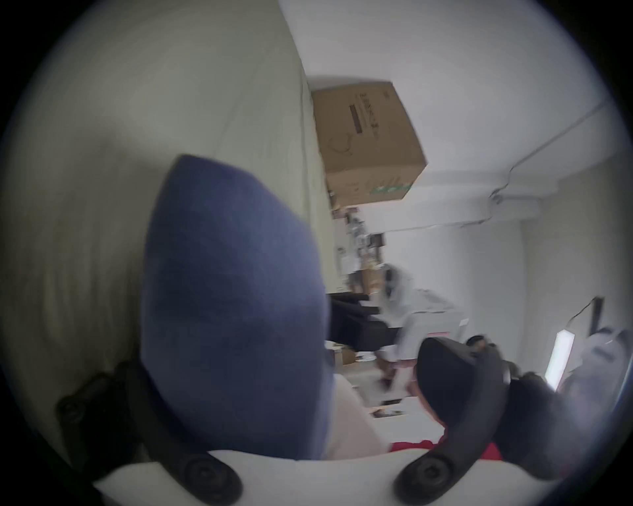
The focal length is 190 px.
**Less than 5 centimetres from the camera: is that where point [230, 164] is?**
no

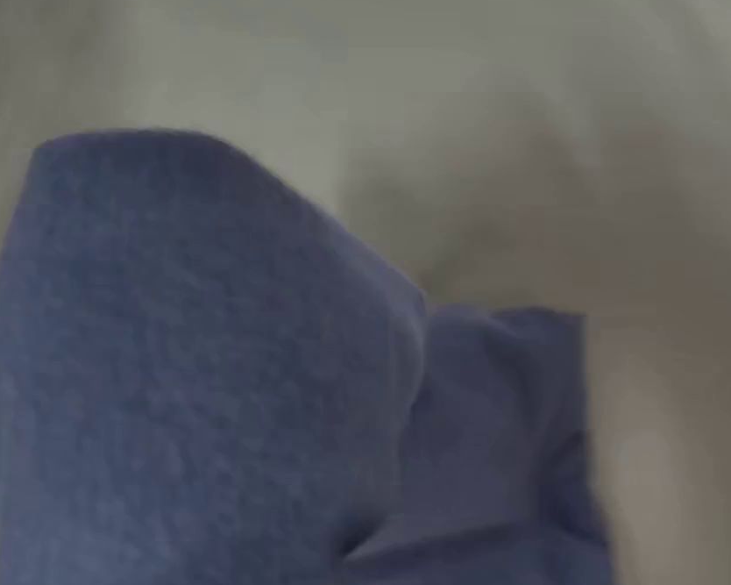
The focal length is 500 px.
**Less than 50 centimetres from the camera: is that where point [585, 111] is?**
yes

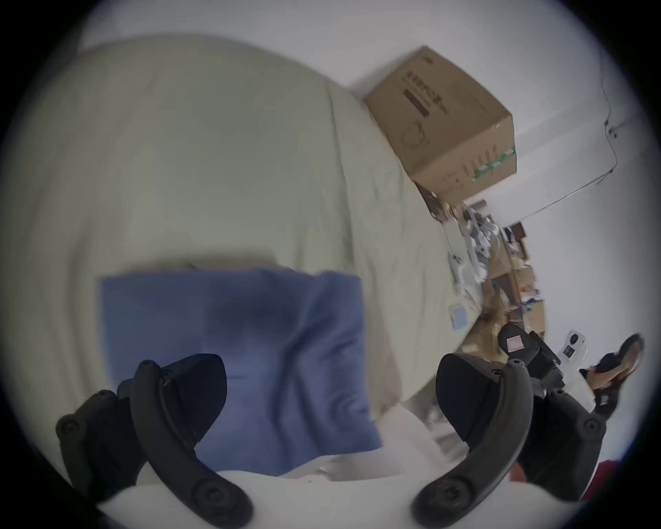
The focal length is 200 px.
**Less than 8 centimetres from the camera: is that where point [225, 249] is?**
no

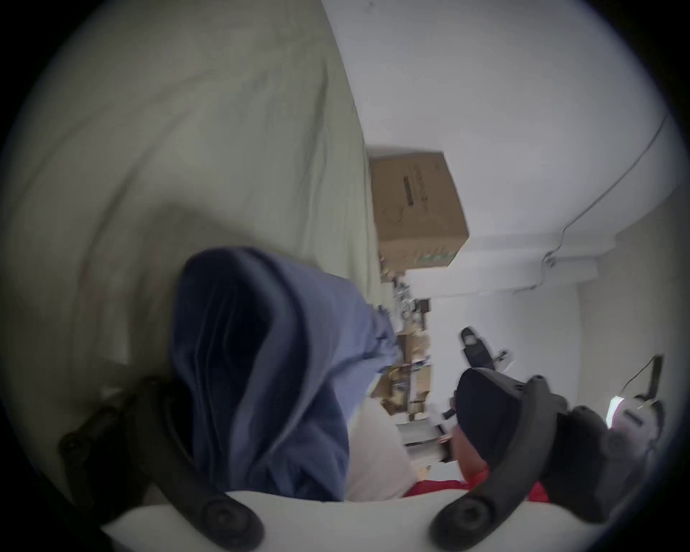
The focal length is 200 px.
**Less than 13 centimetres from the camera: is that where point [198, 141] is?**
yes

